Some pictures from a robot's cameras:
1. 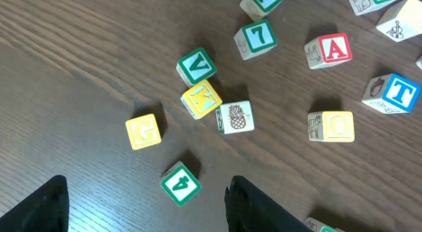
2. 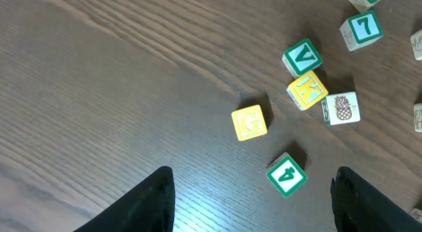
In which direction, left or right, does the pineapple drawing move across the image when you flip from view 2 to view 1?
left
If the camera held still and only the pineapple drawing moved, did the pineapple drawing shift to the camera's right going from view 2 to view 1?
no
